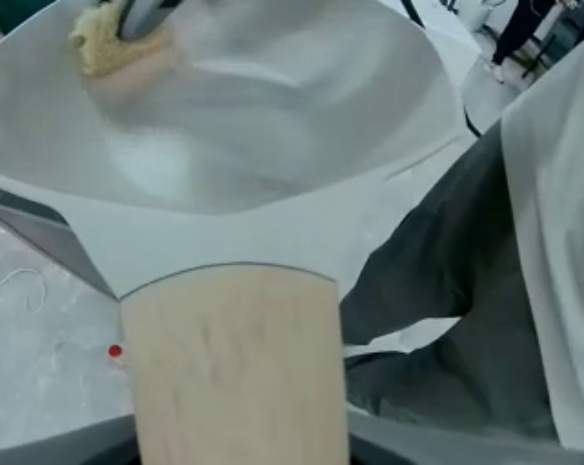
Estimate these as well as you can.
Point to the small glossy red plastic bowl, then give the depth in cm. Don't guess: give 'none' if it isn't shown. none
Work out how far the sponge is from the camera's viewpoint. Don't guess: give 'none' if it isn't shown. approx. 17 cm
